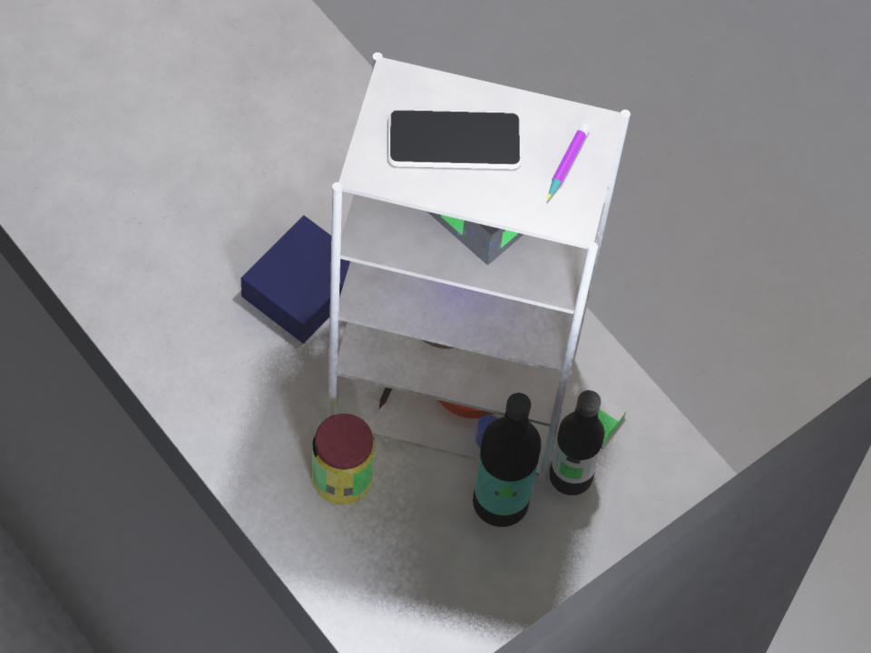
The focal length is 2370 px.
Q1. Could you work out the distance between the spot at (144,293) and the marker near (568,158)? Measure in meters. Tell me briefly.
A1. The distance separating the spot at (144,293) and the marker near (568,158) is roughly 0.85 m.

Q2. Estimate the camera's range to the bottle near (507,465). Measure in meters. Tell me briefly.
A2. The z-distance from the camera to the bottle near (507,465) is 3.00 m.

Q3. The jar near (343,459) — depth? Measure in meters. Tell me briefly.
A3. From where the picture was taken, the jar near (343,459) is about 3.07 m away.

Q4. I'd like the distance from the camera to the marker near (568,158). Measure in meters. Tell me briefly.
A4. From the lens, the marker near (568,158) is about 2.69 m away.

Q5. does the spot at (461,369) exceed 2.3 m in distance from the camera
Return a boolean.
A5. true

